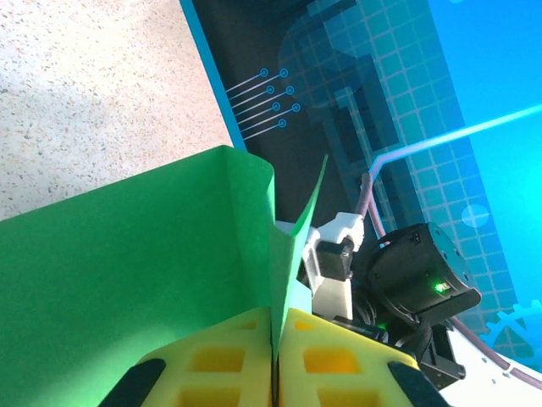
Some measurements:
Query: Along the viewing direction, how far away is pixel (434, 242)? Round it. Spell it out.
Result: Twenty-three centimetres.
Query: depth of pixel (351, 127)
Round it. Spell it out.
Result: Sixty-five centimetres.
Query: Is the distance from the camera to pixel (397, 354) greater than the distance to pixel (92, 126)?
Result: No.
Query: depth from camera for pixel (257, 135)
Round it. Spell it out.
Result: Seventy-two centimetres.
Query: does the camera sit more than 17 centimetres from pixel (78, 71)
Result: Yes.
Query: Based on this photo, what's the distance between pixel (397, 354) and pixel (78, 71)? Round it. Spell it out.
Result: Forty-four centimetres.
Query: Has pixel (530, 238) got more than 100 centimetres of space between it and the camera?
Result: No.
